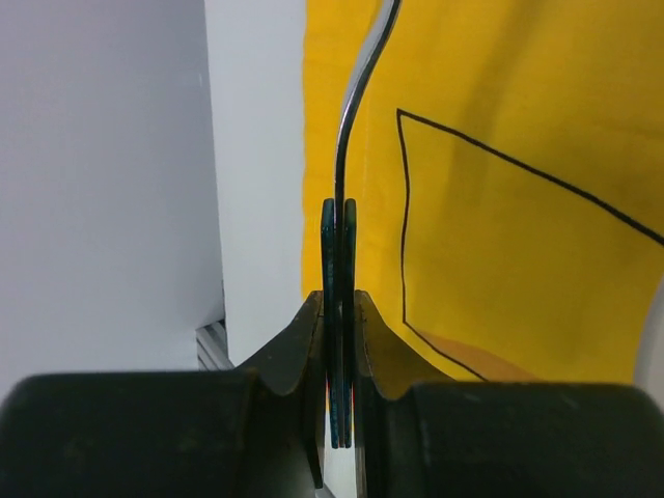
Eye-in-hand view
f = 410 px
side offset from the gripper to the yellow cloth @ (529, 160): Right 5.5 cm.
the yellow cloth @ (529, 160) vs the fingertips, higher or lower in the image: Higher.
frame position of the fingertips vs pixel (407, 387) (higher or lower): Higher.
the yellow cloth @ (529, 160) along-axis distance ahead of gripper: 1.4 cm.
